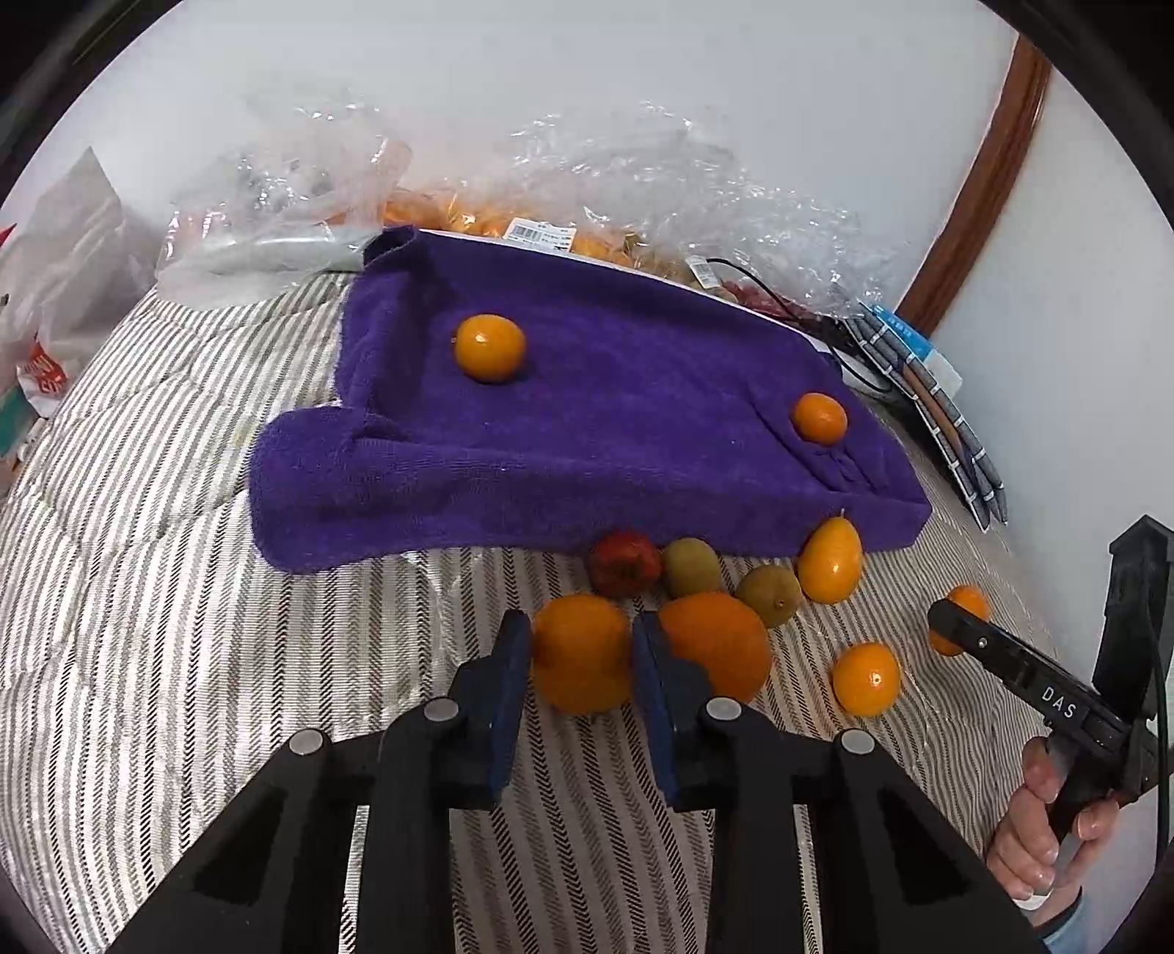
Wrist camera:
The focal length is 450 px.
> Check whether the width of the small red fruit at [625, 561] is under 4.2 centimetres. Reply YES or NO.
YES.
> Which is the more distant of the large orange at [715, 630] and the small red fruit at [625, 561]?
The small red fruit.
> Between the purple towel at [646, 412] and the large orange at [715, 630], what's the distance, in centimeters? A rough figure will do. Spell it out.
Fifteen centimetres.
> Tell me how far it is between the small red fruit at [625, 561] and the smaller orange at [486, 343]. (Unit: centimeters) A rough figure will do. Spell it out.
Twelve centimetres.
